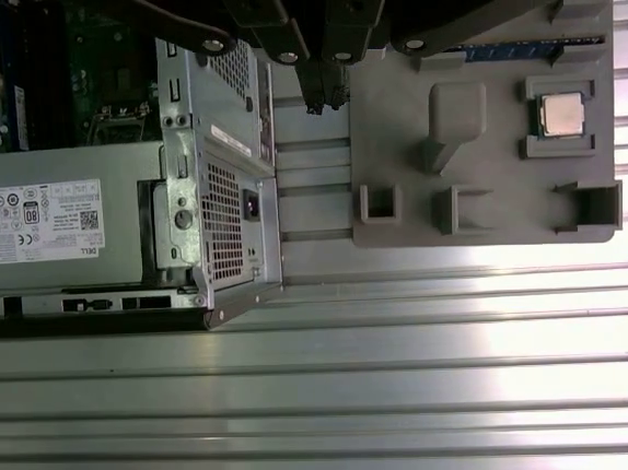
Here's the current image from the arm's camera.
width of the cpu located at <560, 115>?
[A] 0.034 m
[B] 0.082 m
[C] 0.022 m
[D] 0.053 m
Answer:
A
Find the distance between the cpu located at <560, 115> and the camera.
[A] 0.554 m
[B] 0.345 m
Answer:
B
